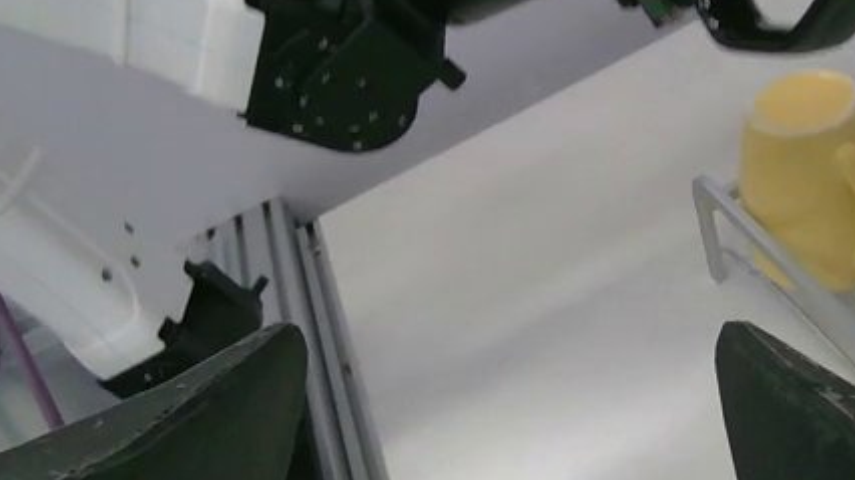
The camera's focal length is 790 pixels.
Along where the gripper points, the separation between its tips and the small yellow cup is 188 millimetres.
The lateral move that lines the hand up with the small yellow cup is 143 millimetres right.
